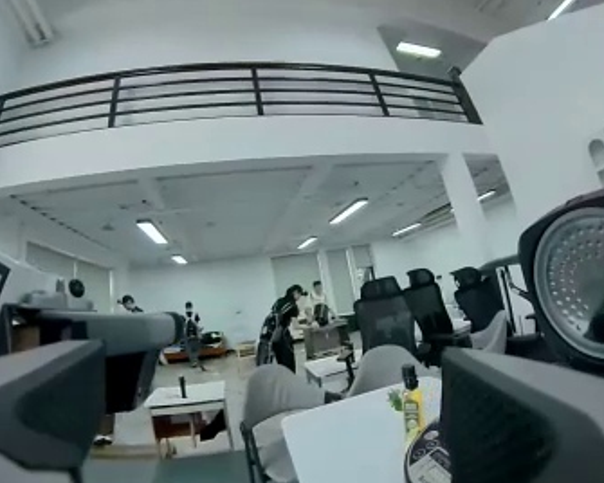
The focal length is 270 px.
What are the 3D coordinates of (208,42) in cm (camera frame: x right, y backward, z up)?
(-111.8, -276.9, 248.6)

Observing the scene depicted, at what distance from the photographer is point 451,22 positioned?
403.4cm

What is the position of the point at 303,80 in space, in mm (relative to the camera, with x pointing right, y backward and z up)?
(55, -2863, 1863)

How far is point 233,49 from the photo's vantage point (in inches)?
112.02

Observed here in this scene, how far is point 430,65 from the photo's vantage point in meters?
5.359

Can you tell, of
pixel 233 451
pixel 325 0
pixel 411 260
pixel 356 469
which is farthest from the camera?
pixel 411 260

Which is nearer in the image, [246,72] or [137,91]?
[137,91]

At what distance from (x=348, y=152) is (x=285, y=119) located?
0.693m

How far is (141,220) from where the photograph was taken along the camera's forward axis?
10.324 feet

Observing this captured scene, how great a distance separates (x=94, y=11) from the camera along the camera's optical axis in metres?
2.349

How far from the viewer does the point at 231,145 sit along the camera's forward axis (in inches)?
90.28

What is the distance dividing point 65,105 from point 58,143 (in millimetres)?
732

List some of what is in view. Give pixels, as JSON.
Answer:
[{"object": "cooker", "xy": [430, 480]}]

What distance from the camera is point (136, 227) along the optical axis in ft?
13.415

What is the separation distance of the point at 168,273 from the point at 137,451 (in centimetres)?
502.5

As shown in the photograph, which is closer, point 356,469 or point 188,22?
point 356,469

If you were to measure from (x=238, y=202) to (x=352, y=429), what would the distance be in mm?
3465

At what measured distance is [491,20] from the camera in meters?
4.493
